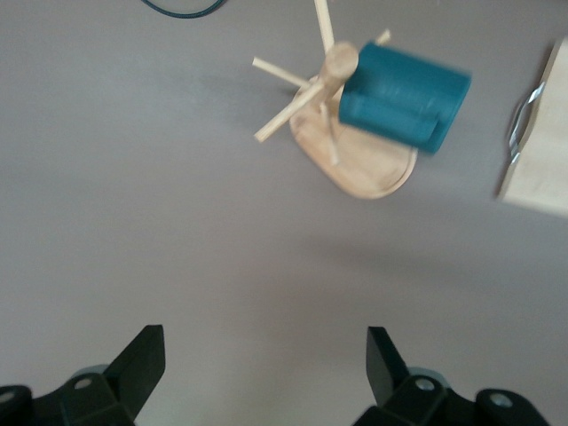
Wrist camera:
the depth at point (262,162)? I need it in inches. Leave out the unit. 21.8
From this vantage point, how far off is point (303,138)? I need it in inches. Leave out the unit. 21.1
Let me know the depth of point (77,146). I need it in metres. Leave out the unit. 0.552
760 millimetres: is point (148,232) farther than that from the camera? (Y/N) N
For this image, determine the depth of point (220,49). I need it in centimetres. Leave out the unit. 52.0
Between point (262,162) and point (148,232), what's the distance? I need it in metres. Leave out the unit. 0.226
